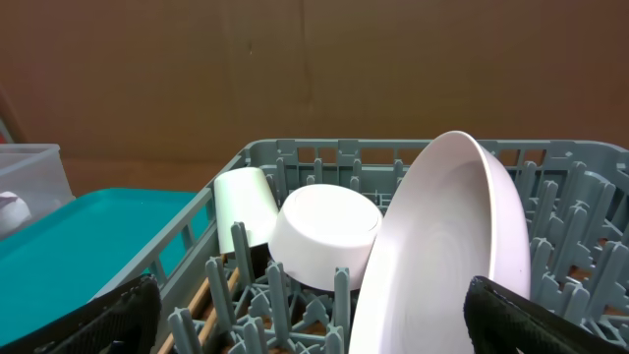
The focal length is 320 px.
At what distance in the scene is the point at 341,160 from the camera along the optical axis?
18.38 inches

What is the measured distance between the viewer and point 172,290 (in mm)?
283

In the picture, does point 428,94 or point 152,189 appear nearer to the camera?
point 428,94

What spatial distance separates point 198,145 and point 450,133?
1.941 feet

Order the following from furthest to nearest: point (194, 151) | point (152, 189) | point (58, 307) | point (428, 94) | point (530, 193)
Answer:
point (194, 151), point (152, 189), point (428, 94), point (530, 193), point (58, 307)

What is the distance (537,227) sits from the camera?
0.364 metres

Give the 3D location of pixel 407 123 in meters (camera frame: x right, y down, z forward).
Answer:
(0.170, -0.093, 0.567)

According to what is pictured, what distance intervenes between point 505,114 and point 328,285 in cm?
44.1

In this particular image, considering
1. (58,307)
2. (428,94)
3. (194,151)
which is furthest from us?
(194,151)

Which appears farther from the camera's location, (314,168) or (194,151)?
(194,151)

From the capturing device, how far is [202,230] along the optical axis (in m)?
0.374

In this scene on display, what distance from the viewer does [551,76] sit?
19.14 inches

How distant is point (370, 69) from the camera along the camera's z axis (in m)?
0.541

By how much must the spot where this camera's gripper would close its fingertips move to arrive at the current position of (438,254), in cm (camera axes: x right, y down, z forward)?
(8.9, 2.0, 12.7)

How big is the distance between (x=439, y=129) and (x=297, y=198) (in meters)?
0.358

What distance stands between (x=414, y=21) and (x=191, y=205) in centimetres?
42.7

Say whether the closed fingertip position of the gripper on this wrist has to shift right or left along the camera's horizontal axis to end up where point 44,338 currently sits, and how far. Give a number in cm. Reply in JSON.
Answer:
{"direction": "left", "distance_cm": 4.9}

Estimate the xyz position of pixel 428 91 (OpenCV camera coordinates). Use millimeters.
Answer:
(196, -141, 536)

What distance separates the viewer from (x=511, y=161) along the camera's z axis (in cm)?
43.2

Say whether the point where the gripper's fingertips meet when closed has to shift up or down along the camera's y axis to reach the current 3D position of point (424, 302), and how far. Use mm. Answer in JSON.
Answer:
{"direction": "down", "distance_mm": 53}

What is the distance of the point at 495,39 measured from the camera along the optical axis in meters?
0.481

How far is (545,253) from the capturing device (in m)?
0.249

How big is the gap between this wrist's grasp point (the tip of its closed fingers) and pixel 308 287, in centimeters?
21.4

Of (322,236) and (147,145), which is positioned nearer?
(322,236)

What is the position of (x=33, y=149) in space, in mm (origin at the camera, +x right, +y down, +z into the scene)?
(-460, -43, 523)

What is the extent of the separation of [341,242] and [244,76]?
1.423ft

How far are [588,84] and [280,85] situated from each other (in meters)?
0.491
